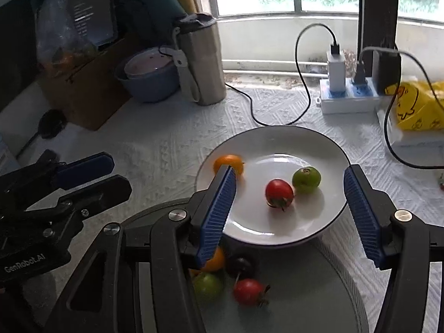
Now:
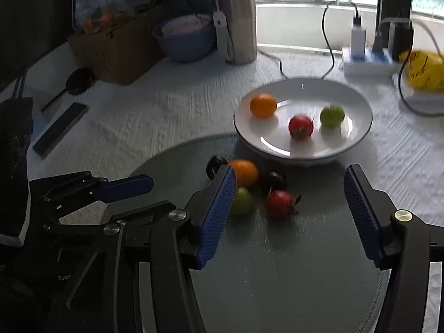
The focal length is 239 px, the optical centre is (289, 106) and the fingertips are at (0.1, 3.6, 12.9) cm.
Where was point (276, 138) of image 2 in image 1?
[245, 211]
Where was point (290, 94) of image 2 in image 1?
[260, 150]
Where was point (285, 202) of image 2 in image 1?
[254, 292]
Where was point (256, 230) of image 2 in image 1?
[227, 312]
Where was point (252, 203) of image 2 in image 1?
[221, 288]
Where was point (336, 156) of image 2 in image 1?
[313, 236]
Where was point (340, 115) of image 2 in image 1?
[315, 180]
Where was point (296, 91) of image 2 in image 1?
[267, 146]
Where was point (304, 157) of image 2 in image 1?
[276, 238]
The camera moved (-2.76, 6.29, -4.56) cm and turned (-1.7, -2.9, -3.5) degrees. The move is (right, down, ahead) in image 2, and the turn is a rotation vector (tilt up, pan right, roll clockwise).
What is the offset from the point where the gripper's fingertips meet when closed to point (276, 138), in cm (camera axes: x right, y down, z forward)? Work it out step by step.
Same point in image 1: (245, 211)
Lens distortion: too large to triangulate
Depth ≈ 29.7 cm
Right of the camera = (x − centre x) × depth / focal length = (276 − 289) × 29.7 / 239 = -1.6 cm
Down from the camera = (y − centre y) × depth / focal length = (138 − 106) × 29.7 / 239 = 4.0 cm
Offset = (right, down, depth) − fingertips = (-1.6, 4.0, 29.7) − (0.1, 3.6, 12.9) = (-1.7, 0.4, 16.8) cm
Between the fingers? no
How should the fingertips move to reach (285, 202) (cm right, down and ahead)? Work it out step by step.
Same point in image 1: (254, 292)
Lens distortion: too large to triangulate
Depth ≈ 20.1 cm
Right of the camera ≈ -0.3 cm
Down from the camera ≈ 8.6 cm
Offset = (right, down, depth) − fingertips = (-0.3, 8.6, 20.1) − (0.1, 3.6, 12.9) = (-0.4, 5.0, 7.2) cm
Between the fingers? no
